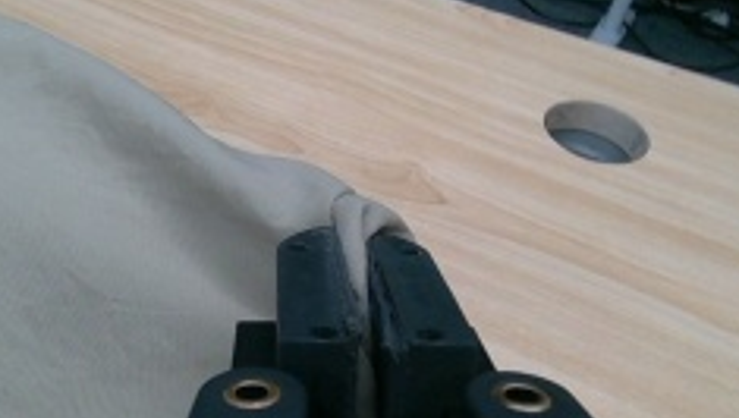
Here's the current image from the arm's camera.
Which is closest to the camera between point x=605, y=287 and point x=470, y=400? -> Point x=470, y=400
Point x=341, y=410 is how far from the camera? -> Roughly 7.6 centimetres
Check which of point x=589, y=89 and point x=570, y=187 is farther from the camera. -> Point x=589, y=89
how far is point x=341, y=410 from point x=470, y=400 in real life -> Roughly 1.5 centimetres
